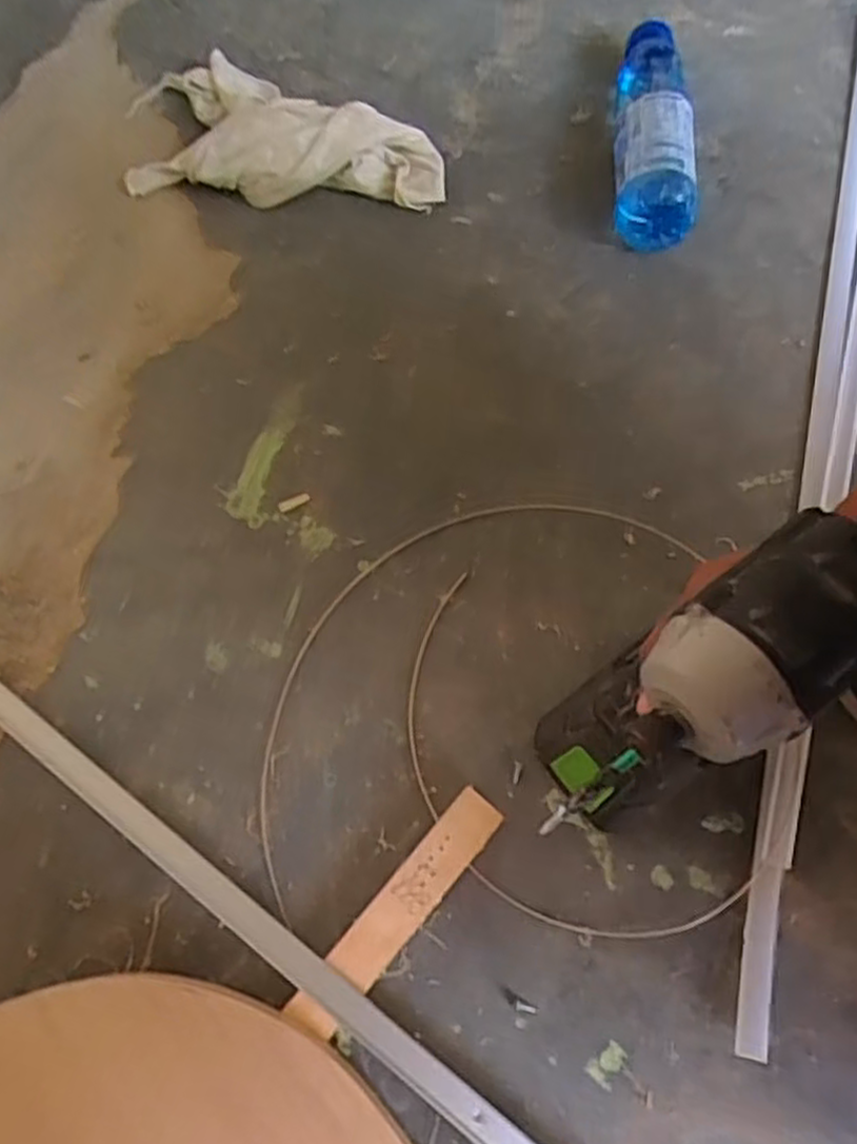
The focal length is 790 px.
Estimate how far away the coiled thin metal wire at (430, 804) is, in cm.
50.6
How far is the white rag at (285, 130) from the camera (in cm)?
64.8
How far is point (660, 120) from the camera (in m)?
0.61
